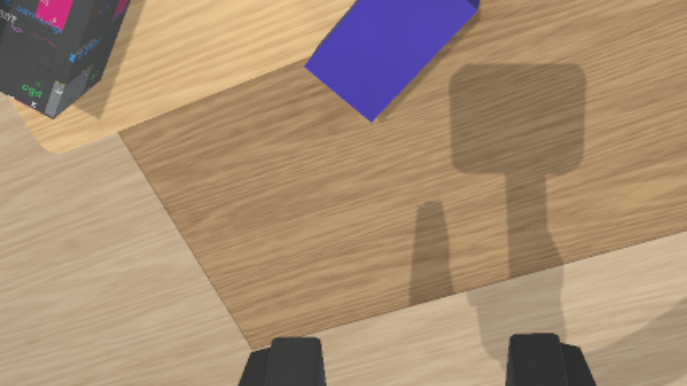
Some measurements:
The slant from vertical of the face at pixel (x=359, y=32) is 90 deg.
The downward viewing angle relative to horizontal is 59 deg.
